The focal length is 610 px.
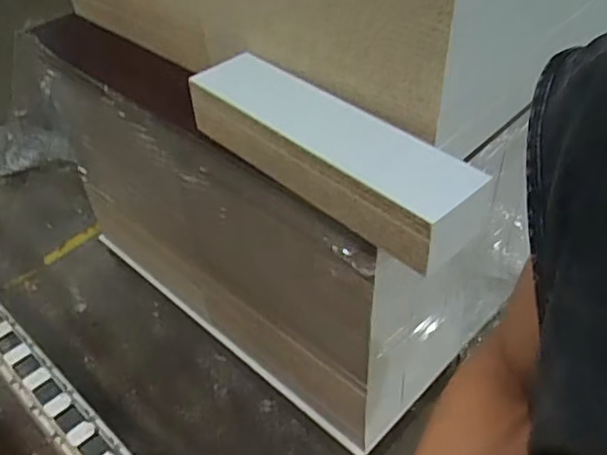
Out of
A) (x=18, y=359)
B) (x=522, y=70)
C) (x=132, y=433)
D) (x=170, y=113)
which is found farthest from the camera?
(x=132, y=433)

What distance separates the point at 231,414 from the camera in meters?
1.598

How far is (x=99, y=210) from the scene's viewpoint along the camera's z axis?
1.744 m

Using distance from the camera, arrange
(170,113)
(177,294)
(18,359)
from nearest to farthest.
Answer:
1. (18,359)
2. (170,113)
3. (177,294)

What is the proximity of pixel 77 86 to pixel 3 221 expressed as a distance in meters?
0.821

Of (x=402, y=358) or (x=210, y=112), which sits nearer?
(x=210, y=112)

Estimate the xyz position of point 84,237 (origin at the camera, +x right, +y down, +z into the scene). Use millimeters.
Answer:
(-727, 33, 2038)

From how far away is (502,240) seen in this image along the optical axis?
1.195 meters

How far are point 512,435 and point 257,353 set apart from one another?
1.173 m

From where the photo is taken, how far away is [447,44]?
2.737 feet

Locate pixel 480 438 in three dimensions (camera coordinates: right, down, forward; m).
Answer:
(0.131, 0.156, 0.452)

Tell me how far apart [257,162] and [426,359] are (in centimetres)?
69.7

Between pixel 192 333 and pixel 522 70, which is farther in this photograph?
pixel 192 333

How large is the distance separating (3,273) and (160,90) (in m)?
0.971

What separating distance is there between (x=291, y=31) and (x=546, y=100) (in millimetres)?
803

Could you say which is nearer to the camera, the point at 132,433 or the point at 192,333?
the point at 132,433

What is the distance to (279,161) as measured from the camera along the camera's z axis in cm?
98.5

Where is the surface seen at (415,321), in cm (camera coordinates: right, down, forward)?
(23.8, 20.0, 130.3)

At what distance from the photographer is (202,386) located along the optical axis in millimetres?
1651

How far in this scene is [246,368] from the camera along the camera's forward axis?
65.33 inches

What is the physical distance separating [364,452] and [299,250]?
598 millimetres

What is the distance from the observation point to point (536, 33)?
38.47 inches

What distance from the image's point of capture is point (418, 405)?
1543mm
